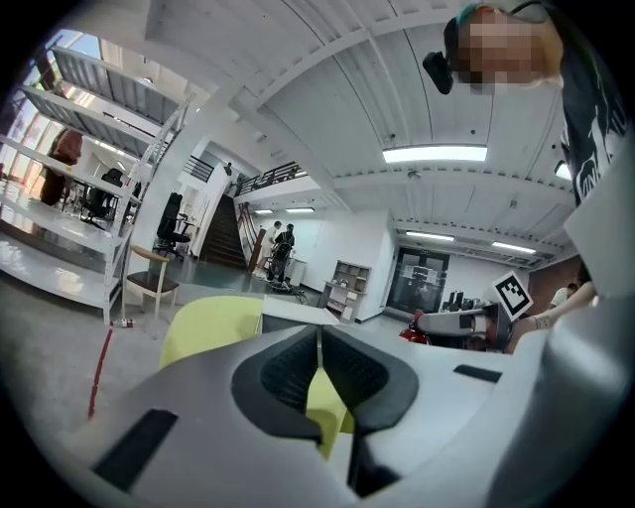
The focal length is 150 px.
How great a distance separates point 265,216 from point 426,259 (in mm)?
6543

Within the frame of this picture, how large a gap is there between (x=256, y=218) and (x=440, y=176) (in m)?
6.060

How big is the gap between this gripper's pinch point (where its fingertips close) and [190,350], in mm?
310

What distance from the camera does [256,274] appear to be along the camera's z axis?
374.5cm

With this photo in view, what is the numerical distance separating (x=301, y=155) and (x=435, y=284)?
557.8 centimetres

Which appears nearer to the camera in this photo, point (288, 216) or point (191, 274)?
point (191, 274)

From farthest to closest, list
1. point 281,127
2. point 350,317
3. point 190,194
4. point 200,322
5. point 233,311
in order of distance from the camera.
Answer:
point 190,194 > point 350,317 > point 281,127 > point 233,311 > point 200,322

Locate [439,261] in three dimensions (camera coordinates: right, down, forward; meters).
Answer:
(4.304, 0.301, 4.468)

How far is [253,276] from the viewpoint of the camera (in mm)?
3393

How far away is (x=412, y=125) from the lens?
1311 millimetres

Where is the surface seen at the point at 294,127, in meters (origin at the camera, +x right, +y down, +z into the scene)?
(-0.360, -1.942, 1.907)

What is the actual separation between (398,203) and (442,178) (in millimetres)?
1361

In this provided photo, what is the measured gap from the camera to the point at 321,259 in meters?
4.171

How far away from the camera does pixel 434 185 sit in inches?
83.81

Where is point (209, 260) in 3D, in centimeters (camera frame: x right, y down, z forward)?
(-254.5, 17.8, 310.8)

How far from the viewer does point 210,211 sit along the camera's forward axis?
292.7cm

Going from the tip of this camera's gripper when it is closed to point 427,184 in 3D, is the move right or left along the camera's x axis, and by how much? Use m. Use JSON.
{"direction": "right", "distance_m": 1.763}

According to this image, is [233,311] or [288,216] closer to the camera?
[233,311]

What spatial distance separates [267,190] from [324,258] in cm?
289.0

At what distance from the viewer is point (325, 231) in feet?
14.197

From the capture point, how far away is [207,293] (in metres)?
1.640

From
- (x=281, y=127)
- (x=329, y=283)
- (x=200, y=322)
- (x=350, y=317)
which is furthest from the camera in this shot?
(x=329, y=283)

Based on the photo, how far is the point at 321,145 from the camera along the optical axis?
2180mm

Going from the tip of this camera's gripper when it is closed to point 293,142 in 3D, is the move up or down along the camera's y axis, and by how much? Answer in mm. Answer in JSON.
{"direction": "up", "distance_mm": 1858}

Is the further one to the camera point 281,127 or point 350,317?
point 350,317

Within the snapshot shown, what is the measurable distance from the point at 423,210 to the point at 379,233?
118.6cm

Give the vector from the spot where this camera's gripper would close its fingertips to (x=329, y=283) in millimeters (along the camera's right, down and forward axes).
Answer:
(288, 674, 3429)
